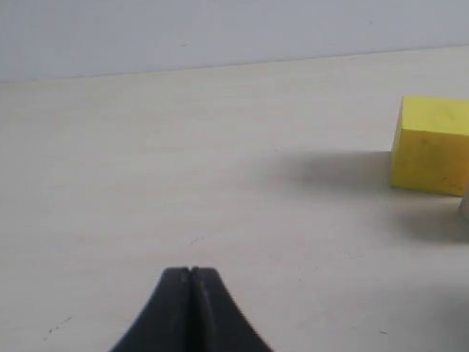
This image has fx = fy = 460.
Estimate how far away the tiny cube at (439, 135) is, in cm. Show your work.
Actual size ≈ 8.1 cm
Endpoints: (432, 192), (444, 99)
Apparent size = √((444 - 432)² + (192 - 99)²) = 94 px
Depth = focal length · actual size / apparent size = 460 · 8.1 / 94 = 39.6 cm
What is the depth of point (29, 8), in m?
0.61
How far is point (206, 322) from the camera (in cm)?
8.9
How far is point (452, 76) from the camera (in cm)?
57.1
